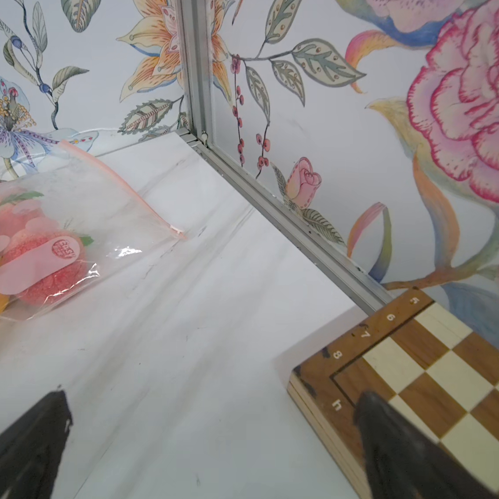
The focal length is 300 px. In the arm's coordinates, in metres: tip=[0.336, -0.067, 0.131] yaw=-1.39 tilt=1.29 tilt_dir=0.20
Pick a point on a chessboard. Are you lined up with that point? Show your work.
Chessboard: at (481, 401)
Spot straight below the gripper: (225, 490)
Gap right in the picture ≈ 0.148 m
Gap up in the picture ≈ 0.032 m
Picture right, in the arm's axes = (cos(yaw), sin(yaw)) = (cos(-1.39), sin(-1.39)) = (0.180, -0.984)
Picture up, in the arm's axes = (-sin(yaw), cos(yaw)) = (0.984, 0.180)
Move = gap right · picture right + gap up · picture up = 0.148 · (0.180, -0.984) + 0.032 · (0.984, 0.180) = (0.058, -0.140) m
Target = tip + move = (0.336, -0.067) + (0.058, -0.140) = (0.394, -0.207) m
Length of the move = √(0.058² + (-0.140)²) = 0.152 m
Lined up (within 0.02 m)? 0.152 ≥ 0.02, so no
